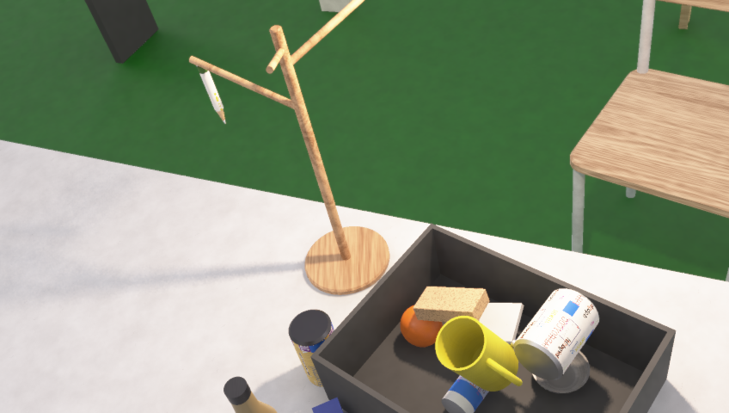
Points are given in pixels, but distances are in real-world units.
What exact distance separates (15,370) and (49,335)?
80 millimetres

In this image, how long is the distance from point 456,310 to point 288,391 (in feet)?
1.002

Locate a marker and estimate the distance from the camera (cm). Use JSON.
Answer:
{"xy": [211, 92], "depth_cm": 114.9}

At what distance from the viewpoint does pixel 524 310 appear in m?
1.150

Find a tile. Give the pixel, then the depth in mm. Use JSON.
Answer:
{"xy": [503, 319], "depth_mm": 1102}

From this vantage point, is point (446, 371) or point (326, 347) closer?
point (326, 347)

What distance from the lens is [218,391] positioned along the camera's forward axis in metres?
1.169

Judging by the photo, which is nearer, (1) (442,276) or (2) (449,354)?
(2) (449,354)

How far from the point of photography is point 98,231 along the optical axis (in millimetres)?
1503

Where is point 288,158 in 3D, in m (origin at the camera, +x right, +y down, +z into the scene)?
(-0.280, -0.175, 2.654)

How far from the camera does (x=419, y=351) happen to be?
1.147 meters

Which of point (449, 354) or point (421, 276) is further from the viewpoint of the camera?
point (421, 276)

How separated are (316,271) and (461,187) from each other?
1.174 metres

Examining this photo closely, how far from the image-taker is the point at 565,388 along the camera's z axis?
3.447 feet

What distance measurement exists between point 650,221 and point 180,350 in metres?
1.474

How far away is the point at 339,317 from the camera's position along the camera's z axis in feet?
4.032

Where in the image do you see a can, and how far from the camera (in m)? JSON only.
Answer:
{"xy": [556, 334], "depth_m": 0.948}

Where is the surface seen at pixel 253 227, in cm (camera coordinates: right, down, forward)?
(-22.0, 4.2, 142.5)

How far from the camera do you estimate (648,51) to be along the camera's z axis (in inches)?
72.62

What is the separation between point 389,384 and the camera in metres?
1.116

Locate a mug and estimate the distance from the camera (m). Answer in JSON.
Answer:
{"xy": [467, 348], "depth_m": 1.036}
